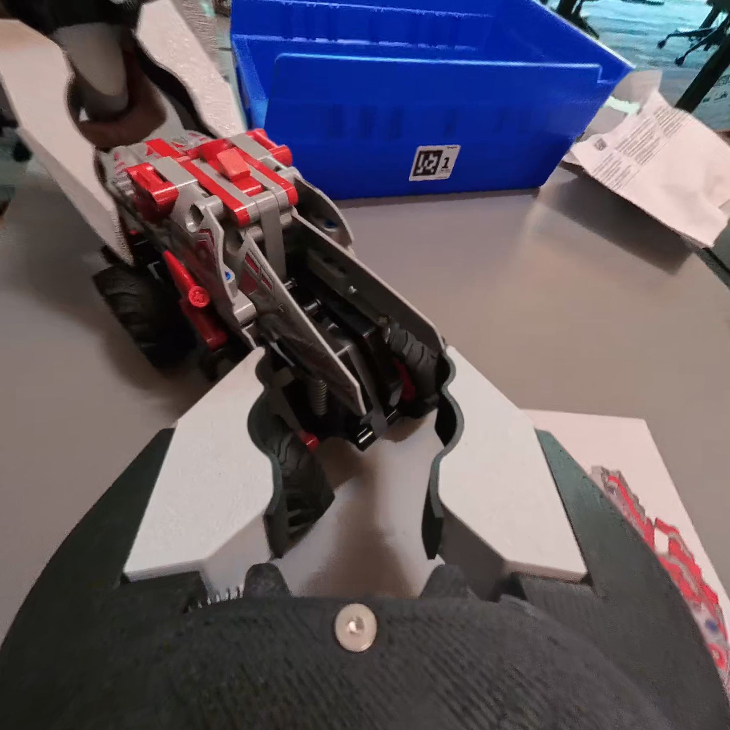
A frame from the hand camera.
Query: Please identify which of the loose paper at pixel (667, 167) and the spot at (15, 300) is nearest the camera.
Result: The spot at (15, 300)
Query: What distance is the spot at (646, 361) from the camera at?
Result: 266mm
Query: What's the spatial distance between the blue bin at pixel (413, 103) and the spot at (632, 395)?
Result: 257mm
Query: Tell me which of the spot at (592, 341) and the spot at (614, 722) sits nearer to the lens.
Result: The spot at (614, 722)
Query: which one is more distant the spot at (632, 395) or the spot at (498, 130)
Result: The spot at (498, 130)
